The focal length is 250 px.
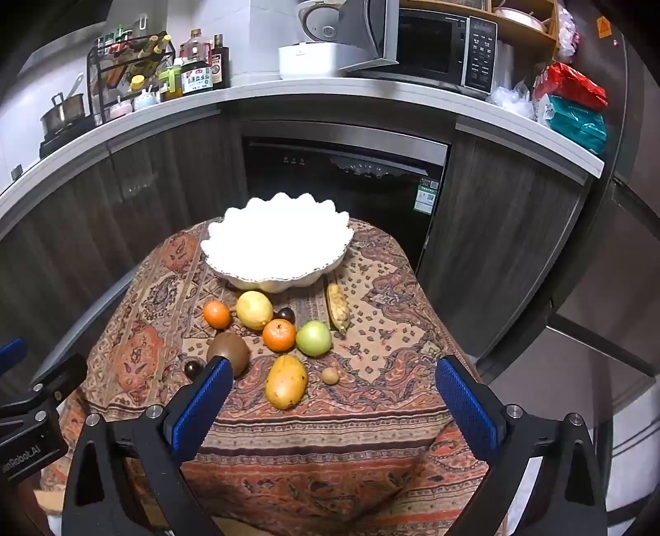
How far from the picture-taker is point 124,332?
1.129 feet

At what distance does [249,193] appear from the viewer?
0.80m

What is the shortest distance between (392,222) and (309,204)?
22.1 cm

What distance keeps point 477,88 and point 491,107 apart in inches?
9.58

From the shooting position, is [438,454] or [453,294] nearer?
[438,454]

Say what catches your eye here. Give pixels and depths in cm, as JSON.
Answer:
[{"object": "small tan fruit", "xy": [330, 375], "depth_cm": 30.9}, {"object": "white scalloped bowl", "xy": [276, 243], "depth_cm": 52.4}, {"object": "patterned cloth", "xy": [371, 412], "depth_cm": 28.8}, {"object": "mango", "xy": [286, 382], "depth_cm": 28.3}, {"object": "dark round fruit", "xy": [193, 368], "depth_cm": 30.0}, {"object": "lemon", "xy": [255, 310], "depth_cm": 34.9}]

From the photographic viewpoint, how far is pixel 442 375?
10.4cm

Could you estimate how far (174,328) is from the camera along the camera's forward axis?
0.36 m

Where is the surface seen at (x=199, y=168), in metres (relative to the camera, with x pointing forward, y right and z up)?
(0.625, -0.396, 0.346)

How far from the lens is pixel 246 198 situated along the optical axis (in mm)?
819

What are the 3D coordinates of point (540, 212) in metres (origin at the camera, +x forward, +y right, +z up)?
(0.406, 0.457, 0.158)

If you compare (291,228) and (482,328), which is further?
(482,328)

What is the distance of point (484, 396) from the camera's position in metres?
0.07

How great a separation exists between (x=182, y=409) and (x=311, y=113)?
65.1 cm

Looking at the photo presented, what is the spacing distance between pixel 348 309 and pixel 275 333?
0.389 ft

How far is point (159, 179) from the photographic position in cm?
51.5

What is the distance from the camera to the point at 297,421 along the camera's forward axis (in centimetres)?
27.5

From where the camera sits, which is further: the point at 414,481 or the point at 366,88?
the point at 366,88
